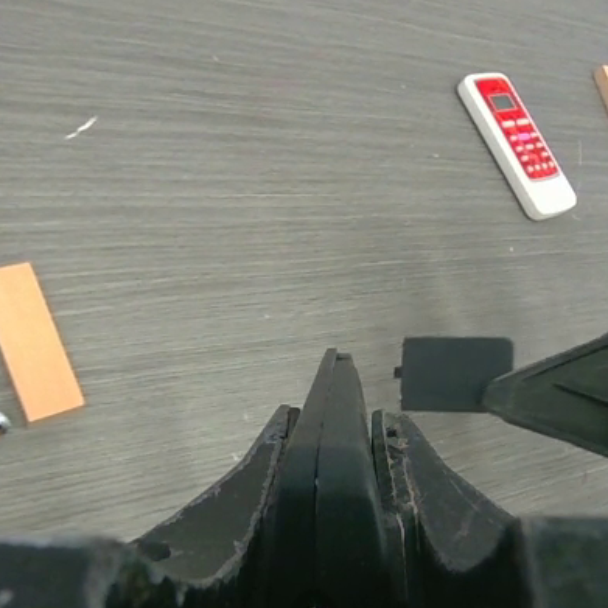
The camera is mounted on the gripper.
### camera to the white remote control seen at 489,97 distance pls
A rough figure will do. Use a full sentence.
The estimated depth of the white remote control seen at 489,97 from the camera is 0.55 m.

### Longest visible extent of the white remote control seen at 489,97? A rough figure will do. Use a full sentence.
The real-world length of the white remote control seen at 489,97 comes to approximately 0.14 m.

